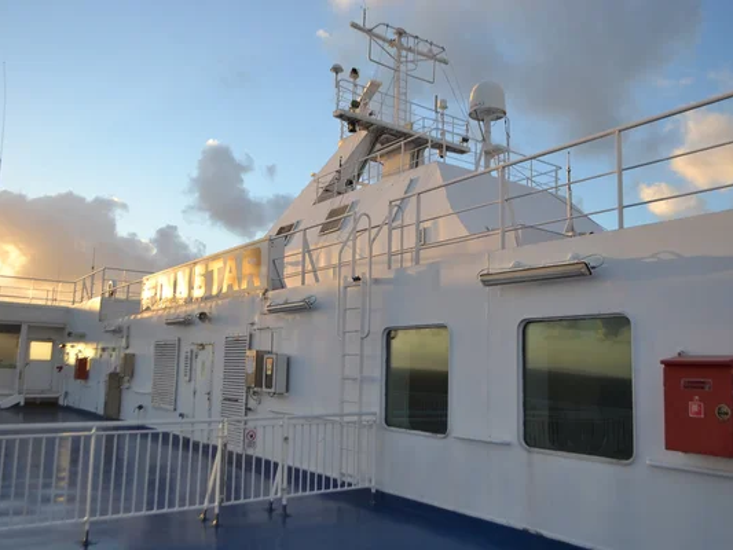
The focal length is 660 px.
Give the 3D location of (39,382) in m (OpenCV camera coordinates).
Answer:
(-10.07, 3.32, 20.55)

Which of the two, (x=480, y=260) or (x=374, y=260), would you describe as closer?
(x=480, y=260)

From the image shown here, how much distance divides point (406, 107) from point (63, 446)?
33.1 feet

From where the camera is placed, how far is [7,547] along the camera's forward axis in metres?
5.78

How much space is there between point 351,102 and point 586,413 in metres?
10.6

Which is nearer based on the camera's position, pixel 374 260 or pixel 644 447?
pixel 644 447

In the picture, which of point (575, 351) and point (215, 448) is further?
point (215, 448)

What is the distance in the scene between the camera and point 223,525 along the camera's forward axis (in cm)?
657

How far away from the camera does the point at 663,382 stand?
200 inches

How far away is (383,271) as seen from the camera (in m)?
8.40

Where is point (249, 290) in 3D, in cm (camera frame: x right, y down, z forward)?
(-196, 26, 1113)

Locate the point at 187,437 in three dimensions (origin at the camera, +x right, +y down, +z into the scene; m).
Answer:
(-3.48, 3.18, 12.97)

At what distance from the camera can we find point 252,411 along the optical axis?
34.6ft

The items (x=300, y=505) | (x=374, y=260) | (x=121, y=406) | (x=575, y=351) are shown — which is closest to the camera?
(x=575, y=351)

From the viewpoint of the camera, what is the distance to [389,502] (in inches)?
300

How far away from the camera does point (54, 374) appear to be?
68.7 feet

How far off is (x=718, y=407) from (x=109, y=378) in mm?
14822

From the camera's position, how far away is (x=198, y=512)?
708cm

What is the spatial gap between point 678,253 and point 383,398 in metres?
3.97

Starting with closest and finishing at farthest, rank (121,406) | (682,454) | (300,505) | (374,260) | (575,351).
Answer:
(682,454) → (575,351) → (300,505) → (374,260) → (121,406)

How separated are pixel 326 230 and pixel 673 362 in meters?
8.51

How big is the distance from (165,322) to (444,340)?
8.08 meters

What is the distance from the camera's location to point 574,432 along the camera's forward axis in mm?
5913
